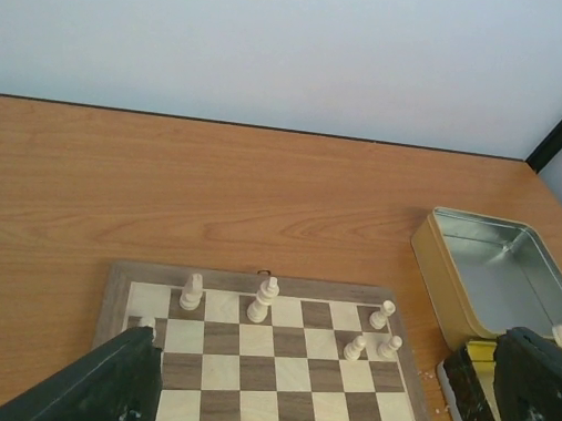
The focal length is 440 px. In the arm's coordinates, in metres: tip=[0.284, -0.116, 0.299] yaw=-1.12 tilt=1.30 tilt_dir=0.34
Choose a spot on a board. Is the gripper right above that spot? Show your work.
Board: pixel (267, 389)
Spot straight below the gripper: below the picture
Error right in the picture ≈ 0.051 m
Error up in the picture ≈ 0.113 m
Picture right, in the arm's axes = (cos(yaw), sin(yaw)) = (cos(-1.12), sin(-1.12)) = (0.436, -0.900)
Picture up, in the arm's axes = (-sin(yaw), cos(yaw)) = (0.900, 0.436)
Move = error right * picture right + error up * picture up = 0.051 * (0.436, -0.900) + 0.113 * (0.900, 0.436) = (0.124, 0.003) m
Target = tip + move = (0.284, -0.116) + (0.124, 0.003) = (0.408, -0.113) m
Distance to move = sqrt(0.124^2 + 0.003^2) = 0.124 m
Lined up (within 0.02 m)? 0.124 >= 0.02, so no
